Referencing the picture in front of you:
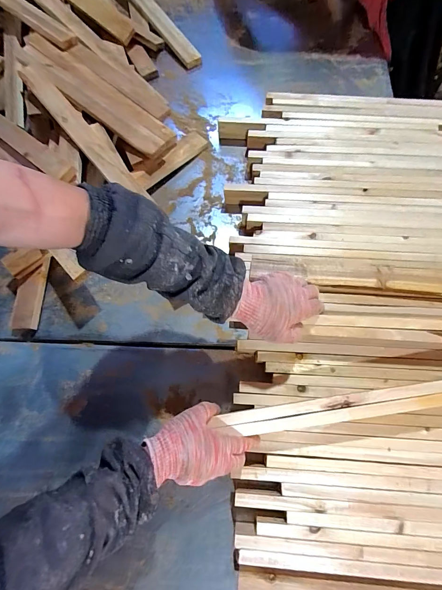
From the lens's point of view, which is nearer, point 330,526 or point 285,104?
point 330,526

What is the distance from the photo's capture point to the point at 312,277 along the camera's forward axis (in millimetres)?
576

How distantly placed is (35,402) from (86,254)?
1.267 feet

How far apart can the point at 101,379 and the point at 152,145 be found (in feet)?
1.682

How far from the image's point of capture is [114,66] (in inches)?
31.99

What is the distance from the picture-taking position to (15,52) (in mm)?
827

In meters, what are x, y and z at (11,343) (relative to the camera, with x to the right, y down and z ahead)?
(-0.430, 0.100, 0.641)

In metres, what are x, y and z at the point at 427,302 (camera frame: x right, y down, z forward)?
(0.382, 0.015, 0.563)

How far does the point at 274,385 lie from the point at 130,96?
753 millimetres

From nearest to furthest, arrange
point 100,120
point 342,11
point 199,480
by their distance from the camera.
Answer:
1. point 199,480
2. point 100,120
3. point 342,11

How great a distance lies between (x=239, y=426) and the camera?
1.565 feet

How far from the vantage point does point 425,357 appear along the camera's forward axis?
531mm

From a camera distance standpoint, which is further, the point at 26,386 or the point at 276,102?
the point at 276,102

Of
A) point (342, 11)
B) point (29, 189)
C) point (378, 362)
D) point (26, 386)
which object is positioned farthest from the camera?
point (342, 11)

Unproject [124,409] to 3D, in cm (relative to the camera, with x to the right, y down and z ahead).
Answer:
(-18.4, 21.9, 58.9)

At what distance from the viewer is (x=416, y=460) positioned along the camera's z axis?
47.9 centimetres

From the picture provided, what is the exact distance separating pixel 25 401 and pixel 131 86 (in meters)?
0.749

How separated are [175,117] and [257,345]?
0.636 meters

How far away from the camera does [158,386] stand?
60.1 centimetres

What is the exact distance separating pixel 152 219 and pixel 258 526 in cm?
48.2

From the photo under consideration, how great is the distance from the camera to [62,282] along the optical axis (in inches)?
26.73

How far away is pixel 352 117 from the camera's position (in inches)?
28.61

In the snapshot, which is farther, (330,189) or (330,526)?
(330,189)
